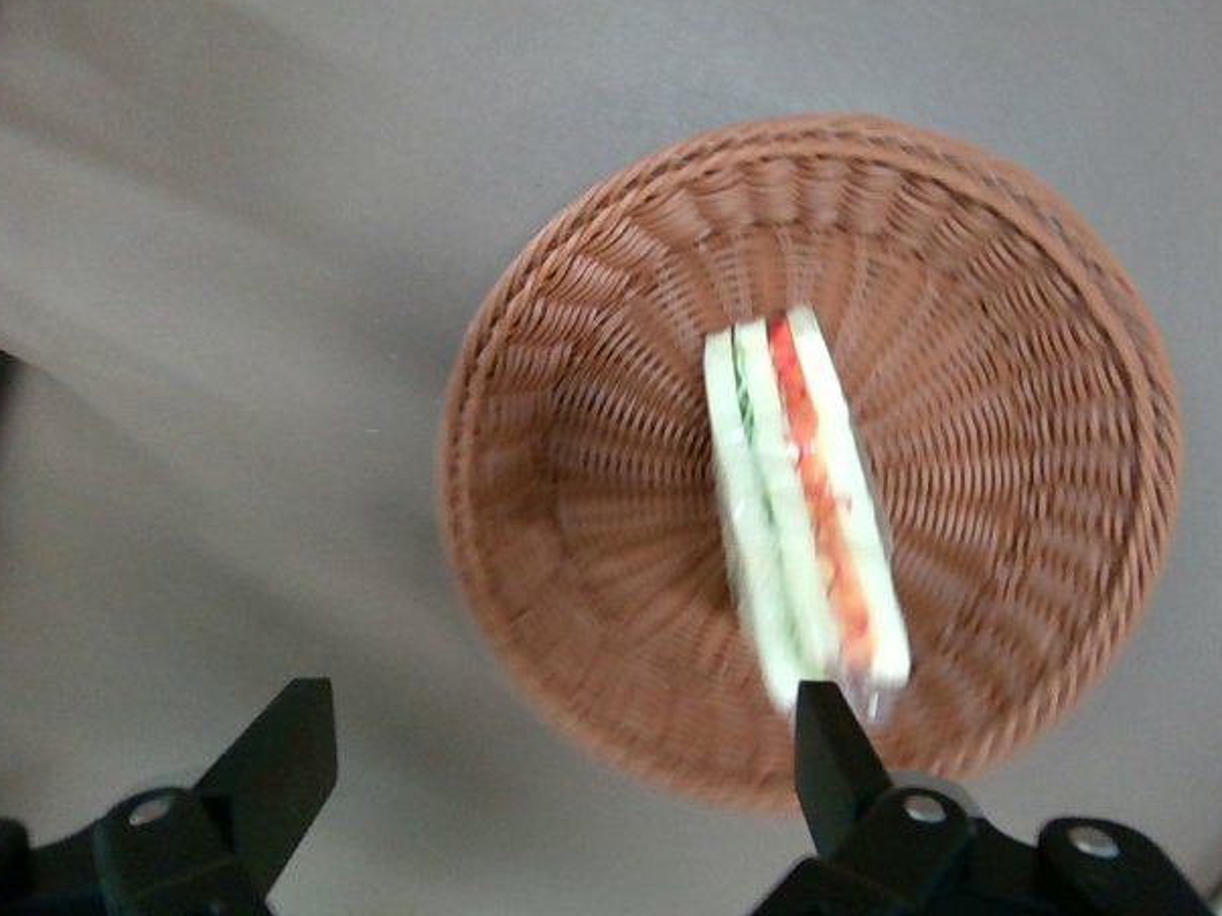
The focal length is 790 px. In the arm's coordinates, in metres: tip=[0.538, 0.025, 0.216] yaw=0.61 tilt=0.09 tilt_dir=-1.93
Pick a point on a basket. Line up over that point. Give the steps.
Basket: at (582, 550)
Where the gripper would land: (633, 459)
Gap right in the image: about -0.025 m
Gap up in the image: about -0.044 m
Image right, in the arm's axes = (cos(yaw), sin(yaw)) = (cos(0.61), sin(0.61)) = (0.820, 0.573)
Image up, in the arm's axes = (-sin(yaw), cos(yaw)) = (-0.573, 0.820)
Move = gap right * image right + gap up * image up = -0.025 * (0.820, 0.573) + (-0.044) * (-0.573, 0.820) = (0.005, -0.050) m
Target = tip + move = (0.538, 0.025) + (0.005, -0.050) = (0.543, -0.025) m
Length of the move = sqrt(0.005^2 + (-0.050)^2) = 0.050 m
Lined up before moving (within 0.02 m)? 0.050 >= 0.02, so no
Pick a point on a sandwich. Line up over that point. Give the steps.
Sandwich: at (795, 521)
Where the gripper would land: (633, 459)
Gap right in the image: about 0.062 m
Gap up in the image: about -0.002 m
Image right, in the arm's axes = (cos(yaw), sin(yaw)) = (cos(0.61), sin(0.61)) = (0.820, 0.573)
Image up, in the arm's axes = (-sin(yaw), cos(yaw)) = (-0.573, 0.820)
Move = gap right * image right + gap up * image up = 0.062 * (0.820, 0.573) + (-0.002) * (-0.573, 0.820) = (0.052, 0.034) m
Target = tip + move = (0.538, 0.025) + (0.052, 0.034) = (0.590, 0.059) m
Length of the move = sqrt(0.052^2 + 0.034^2) = 0.062 m
Lined up before moving (within 0.02 m)? 0.062 >= 0.02, so no
